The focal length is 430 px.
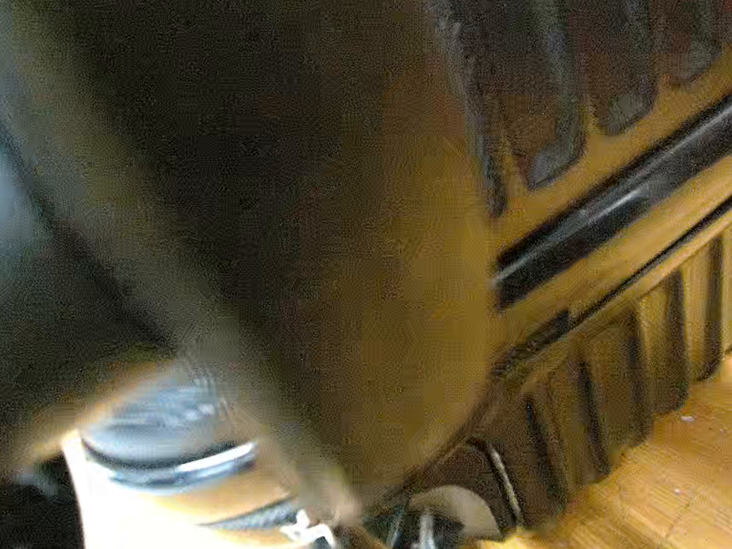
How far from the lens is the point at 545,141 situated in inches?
3.21

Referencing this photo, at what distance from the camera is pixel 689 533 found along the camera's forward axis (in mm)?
144

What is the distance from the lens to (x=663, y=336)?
0.129m

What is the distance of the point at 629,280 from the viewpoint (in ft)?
0.344

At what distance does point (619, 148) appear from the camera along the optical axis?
0.292 feet

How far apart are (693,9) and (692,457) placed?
5.89 inches

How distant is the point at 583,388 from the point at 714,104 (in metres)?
0.070

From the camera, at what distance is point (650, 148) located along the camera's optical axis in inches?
3.64

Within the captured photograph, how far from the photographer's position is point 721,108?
3.85 inches

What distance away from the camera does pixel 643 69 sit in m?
0.085

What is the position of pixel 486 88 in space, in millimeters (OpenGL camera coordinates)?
(20, 29, -73)

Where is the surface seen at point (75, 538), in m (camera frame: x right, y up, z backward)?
(-0.046, -0.039, -0.066)

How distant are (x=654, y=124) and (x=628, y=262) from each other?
0.028 metres

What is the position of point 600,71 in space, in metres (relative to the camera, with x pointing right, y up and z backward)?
(0.043, 0.035, -0.081)

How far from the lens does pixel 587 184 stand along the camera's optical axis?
8.9 centimetres

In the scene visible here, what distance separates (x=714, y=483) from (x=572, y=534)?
0.053 meters
